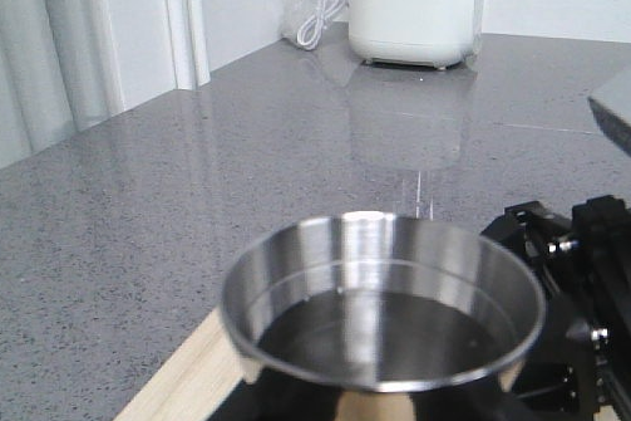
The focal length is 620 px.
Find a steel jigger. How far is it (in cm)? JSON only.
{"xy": [378, 327], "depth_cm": 11.2}
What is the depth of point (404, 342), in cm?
11.2
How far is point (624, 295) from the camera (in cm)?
23.2
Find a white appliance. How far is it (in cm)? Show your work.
Pixel: (415, 6)
Opposite edges: (349, 10), (482, 10)
Size in the image = 482 - 349 = 133 px
Actual size ≈ 21.1 cm
Depth = focal length * actual size / size in the image = 620 * 21.1 / 133 = 98.4 cm
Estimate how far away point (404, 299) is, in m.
0.111
